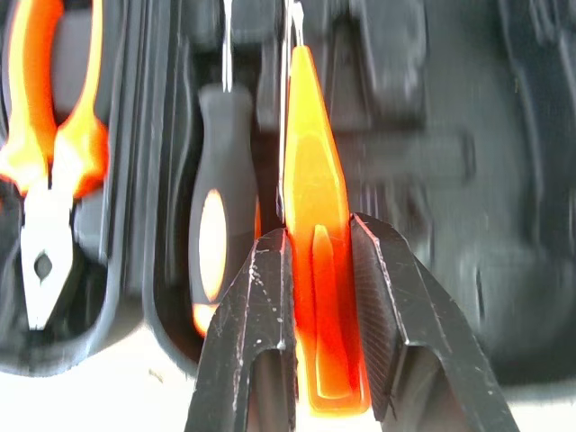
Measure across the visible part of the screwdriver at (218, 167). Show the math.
True span ≈ 1.8 cm
Edge pixels: (198, 166), (253, 170)
Apparent span = sqrt((253 - 198)^2 + (170 - 166)^2) = 55 px
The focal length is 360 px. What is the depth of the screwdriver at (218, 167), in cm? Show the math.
Distance from the camera = focal length * true span / apparent span = 360 * 1.8 / 55 = 11.8 cm
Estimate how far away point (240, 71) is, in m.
0.128
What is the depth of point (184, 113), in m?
0.124
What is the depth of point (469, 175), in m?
0.112
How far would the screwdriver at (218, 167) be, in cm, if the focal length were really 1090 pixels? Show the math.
Distance from the camera = focal length * true span / apparent span = 1090 * 1.8 / 55 = 35.7 cm
